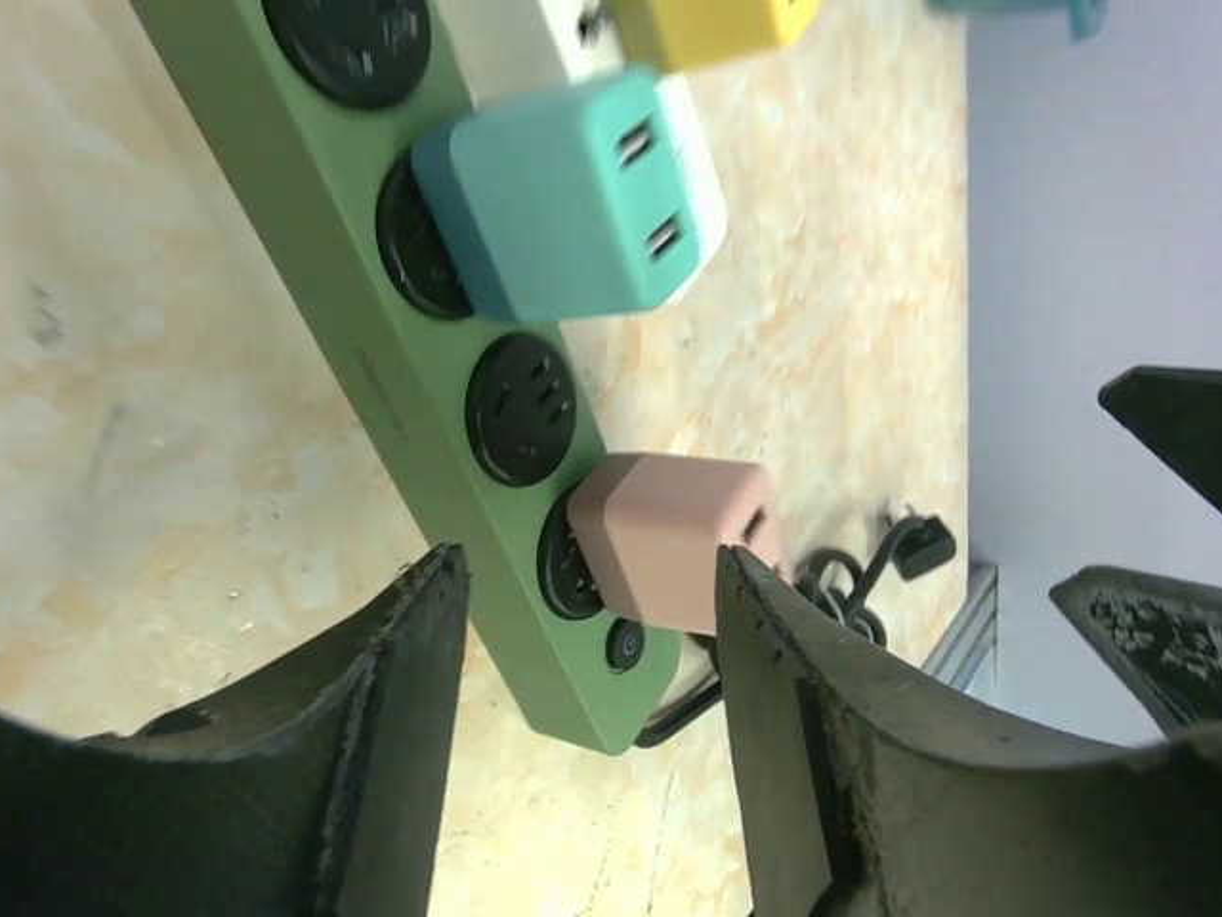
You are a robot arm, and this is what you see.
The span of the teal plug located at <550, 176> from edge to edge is 48 mm.
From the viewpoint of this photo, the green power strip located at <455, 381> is 179 mm away.
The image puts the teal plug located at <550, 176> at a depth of 142 mm.
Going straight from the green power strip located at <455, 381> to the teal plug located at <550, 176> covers 54 mm.
